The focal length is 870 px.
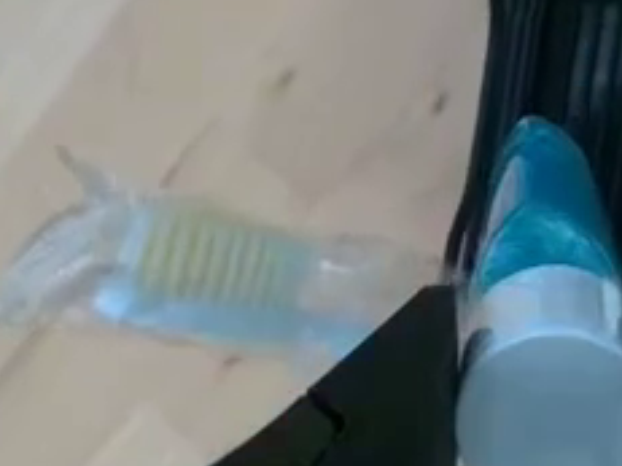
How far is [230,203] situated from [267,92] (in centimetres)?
3.9

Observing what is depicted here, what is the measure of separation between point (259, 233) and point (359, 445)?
0.232 m

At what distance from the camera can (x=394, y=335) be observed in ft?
0.298

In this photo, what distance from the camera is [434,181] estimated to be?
0.900 ft

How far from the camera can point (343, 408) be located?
2.96 inches

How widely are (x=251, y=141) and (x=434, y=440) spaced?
222 mm

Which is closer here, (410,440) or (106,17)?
(410,440)

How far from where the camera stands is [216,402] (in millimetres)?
316

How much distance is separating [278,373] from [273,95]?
0.306 feet

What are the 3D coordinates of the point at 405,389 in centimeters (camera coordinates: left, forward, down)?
(-0.9, 7.8, 1.4)

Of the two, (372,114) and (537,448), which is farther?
(372,114)

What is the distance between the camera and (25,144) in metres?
0.327

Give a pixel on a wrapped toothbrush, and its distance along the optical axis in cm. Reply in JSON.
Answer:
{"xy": [181, 265], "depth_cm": 31.2}

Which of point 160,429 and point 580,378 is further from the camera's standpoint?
point 160,429

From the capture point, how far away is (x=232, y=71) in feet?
0.963

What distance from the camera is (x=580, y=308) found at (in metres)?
0.093

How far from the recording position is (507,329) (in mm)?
92

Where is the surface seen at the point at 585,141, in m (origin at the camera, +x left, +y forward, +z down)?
(-0.080, 0.246, -0.027)
